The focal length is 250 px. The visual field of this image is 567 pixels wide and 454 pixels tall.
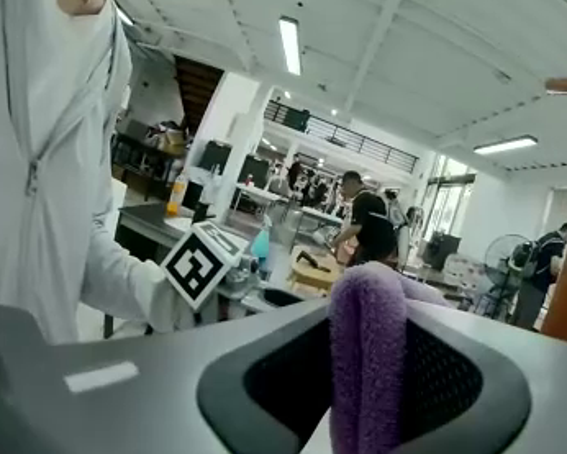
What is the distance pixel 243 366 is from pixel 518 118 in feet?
11.532

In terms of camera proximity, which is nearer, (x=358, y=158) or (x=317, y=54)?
(x=317, y=54)

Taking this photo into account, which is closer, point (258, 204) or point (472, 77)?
point (472, 77)

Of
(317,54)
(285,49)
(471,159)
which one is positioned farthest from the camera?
(471,159)

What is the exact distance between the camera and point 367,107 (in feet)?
12.281

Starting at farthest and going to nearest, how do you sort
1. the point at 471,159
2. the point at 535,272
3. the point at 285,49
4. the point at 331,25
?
1. the point at 471,159
2. the point at 285,49
3. the point at 331,25
4. the point at 535,272

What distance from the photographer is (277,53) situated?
3.265m

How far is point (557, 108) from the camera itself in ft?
4.008

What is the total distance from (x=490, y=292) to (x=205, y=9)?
5736mm

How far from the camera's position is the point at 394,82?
2682 millimetres

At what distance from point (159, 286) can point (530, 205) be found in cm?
501.0

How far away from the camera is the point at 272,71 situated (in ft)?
12.731

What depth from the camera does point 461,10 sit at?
1.087 m

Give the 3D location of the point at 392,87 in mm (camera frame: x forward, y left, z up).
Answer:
(2826, -1412, 1928)

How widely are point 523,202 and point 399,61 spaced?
3.440 m

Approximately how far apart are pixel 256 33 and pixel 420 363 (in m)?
3.975

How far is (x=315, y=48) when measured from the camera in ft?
8.912

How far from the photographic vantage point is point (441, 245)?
412.6 centimetres

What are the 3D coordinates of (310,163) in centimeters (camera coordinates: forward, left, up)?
(461.7, -47.6, 120.1)

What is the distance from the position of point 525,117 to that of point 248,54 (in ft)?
13.712

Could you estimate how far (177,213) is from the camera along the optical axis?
1.542 metres

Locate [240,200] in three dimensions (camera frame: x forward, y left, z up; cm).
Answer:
(445.4, 75.6, 43.9)

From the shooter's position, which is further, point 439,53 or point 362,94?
point 362,94
